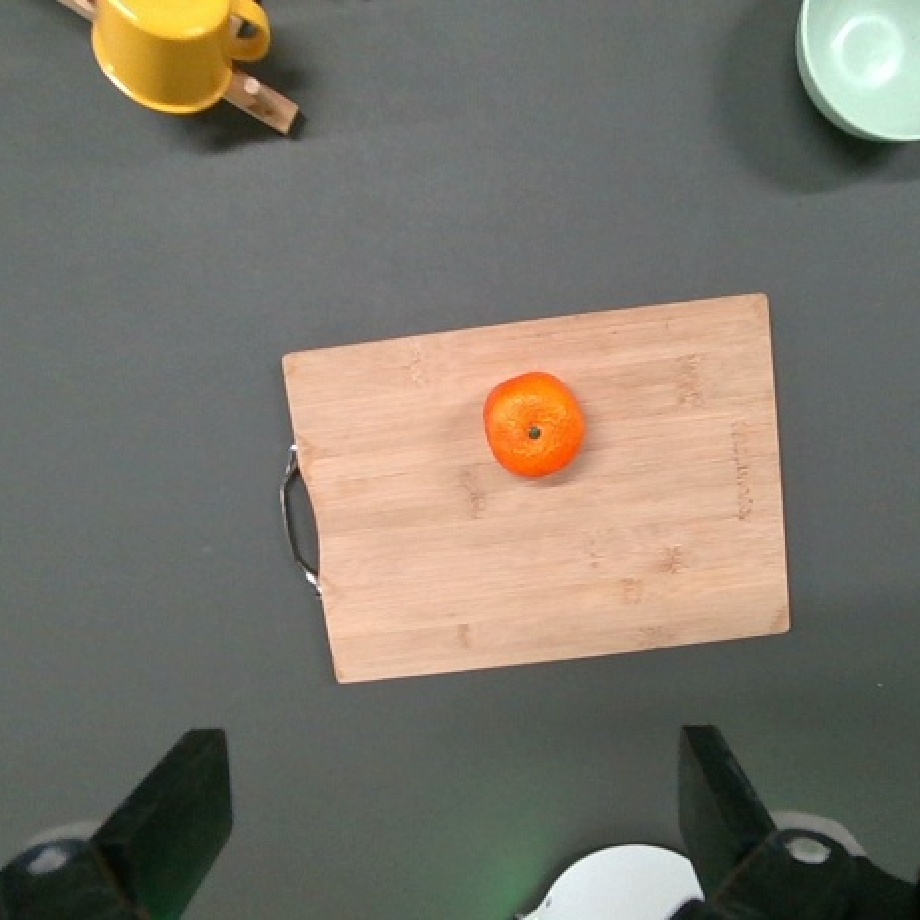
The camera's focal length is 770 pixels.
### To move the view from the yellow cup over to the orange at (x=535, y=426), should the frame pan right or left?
right

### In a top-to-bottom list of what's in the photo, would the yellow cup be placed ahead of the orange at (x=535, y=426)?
yes

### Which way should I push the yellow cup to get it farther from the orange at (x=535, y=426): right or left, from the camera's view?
left

